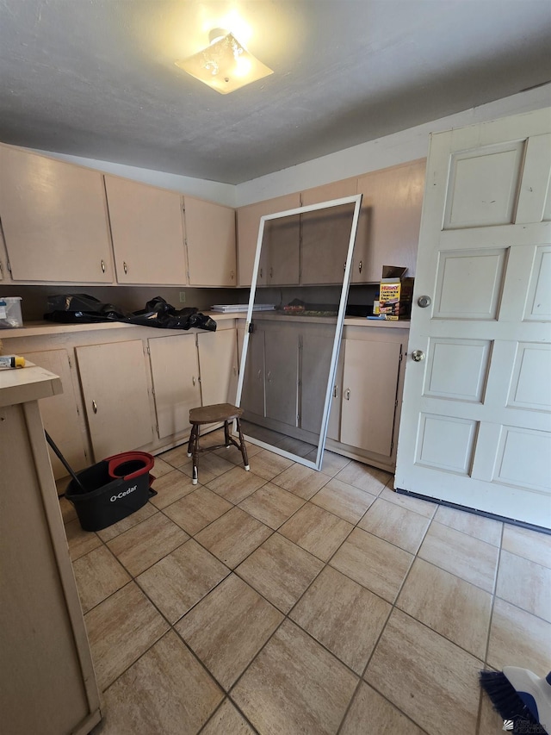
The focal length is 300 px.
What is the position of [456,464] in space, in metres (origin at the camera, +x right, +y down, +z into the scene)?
(1.13, 0.61, 1.88)

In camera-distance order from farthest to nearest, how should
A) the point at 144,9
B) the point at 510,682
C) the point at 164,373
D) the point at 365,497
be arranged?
the point at 164,373, the point at 365,497, the point at 144,9, the point at 510,682

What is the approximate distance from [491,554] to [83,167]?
3.39 meters

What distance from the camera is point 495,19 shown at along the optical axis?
1.30 meters

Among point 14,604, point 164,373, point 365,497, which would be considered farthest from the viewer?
point 164,373

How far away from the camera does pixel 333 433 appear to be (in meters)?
2.55

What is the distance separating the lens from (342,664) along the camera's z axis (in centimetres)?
112

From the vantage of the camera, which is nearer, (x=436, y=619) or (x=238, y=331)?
(x=436, y=619)

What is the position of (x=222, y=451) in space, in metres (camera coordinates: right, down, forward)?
(-0.46, 0.74, 2.63)

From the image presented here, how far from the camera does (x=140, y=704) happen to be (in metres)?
1.01

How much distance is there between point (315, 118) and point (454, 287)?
1.48 m

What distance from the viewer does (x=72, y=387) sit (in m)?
1.98

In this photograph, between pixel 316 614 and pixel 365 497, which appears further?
pixel 365 497

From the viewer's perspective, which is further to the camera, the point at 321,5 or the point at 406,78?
the point at 406,78

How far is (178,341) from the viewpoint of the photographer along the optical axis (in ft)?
8.34

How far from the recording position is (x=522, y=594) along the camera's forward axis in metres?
1.38

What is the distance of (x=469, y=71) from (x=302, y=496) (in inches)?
104

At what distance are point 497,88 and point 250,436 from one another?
295 cm

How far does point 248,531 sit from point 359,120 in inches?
109

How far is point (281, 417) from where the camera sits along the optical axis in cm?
275

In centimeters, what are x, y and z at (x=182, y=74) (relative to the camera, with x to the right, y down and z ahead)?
(-49, -155, 159)

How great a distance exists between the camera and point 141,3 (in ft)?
3.91

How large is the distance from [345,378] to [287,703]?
70.1 inches
